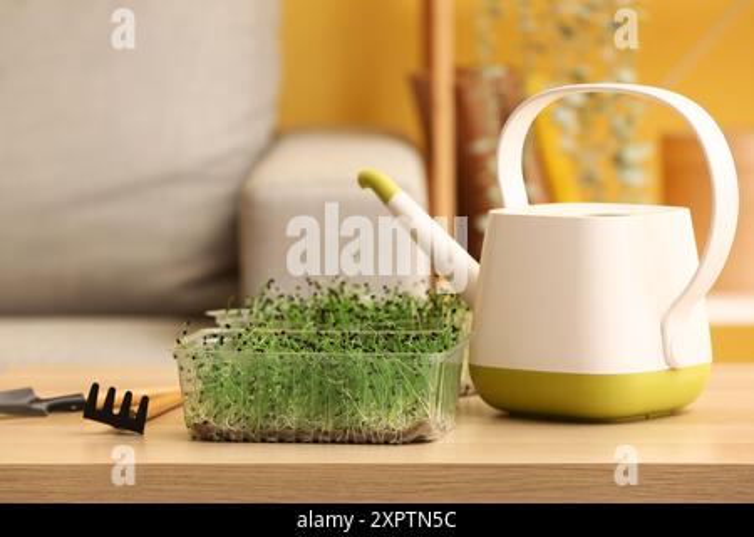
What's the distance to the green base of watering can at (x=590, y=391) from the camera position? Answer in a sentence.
It's 1.8 m away.

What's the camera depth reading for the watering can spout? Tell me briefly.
Approximately 1.9 m.

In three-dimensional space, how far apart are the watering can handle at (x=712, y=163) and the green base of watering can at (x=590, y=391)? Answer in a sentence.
I'd say 0.2 m.

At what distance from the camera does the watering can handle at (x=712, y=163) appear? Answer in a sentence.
It's 1.8 m away.

